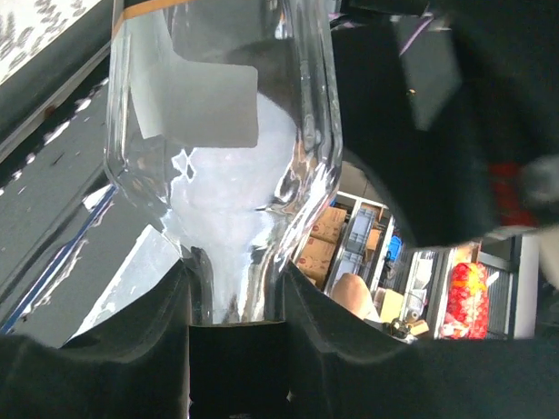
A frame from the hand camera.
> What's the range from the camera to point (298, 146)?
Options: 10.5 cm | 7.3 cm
10.5 cm
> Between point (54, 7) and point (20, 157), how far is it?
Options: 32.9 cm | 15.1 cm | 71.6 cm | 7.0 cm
7.0 cm
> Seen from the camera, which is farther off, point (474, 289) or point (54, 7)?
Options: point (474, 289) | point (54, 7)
point (474, 289)
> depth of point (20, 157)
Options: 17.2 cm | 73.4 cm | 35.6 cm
17.2 cm
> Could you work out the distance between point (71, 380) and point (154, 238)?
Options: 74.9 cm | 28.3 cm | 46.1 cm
28.3 cm
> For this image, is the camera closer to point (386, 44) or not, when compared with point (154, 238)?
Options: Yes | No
Yes
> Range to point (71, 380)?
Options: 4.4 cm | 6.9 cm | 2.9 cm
4.4 cm
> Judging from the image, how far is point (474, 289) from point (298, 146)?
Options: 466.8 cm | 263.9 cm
466.8 cm
